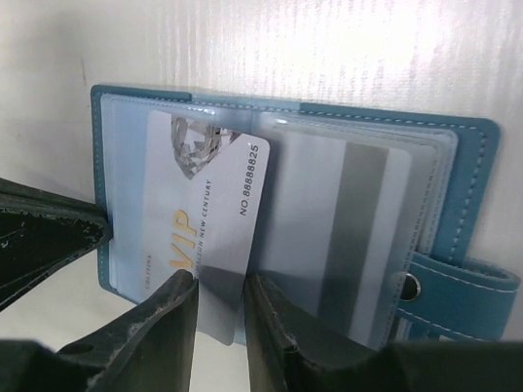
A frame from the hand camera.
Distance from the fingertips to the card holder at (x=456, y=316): 0.08 metres.
